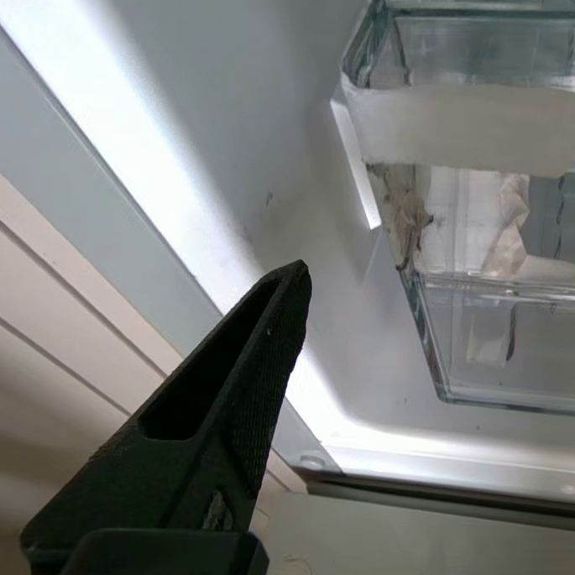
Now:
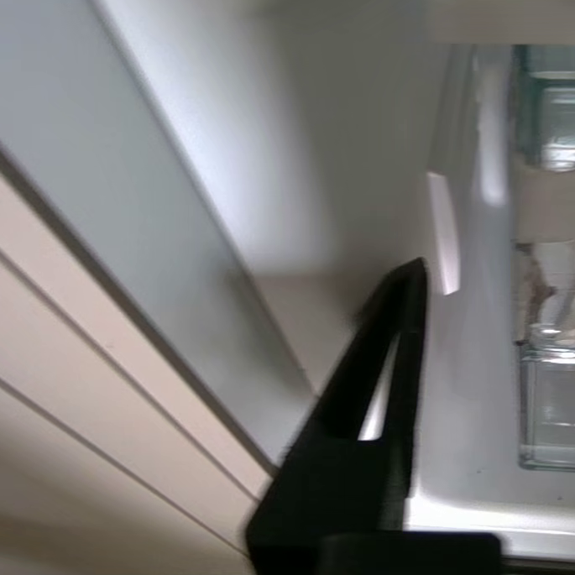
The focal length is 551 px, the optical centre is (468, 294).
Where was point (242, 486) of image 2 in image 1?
hidden
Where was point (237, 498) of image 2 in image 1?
hidden
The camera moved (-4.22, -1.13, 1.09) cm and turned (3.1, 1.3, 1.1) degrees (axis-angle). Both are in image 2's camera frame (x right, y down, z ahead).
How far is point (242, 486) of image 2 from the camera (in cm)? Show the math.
Match in image 1: hidden, so can't triangulate
Depth by eye ≈ 28.0 cm
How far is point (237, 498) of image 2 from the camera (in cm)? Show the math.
Match in image 1: hidden, so can't triangulate
Depth by eye ≈ 29.5 cm
